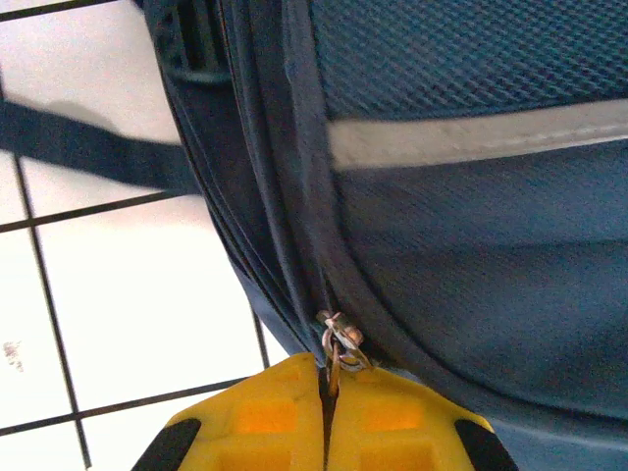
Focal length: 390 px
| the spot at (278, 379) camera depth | 7.9 cm |
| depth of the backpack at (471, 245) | 7.9 cm |
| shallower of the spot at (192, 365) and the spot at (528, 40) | the spot at (528, 40) |
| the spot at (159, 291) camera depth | 19.4 cm |
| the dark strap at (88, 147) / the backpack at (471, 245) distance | 18.6 cm |
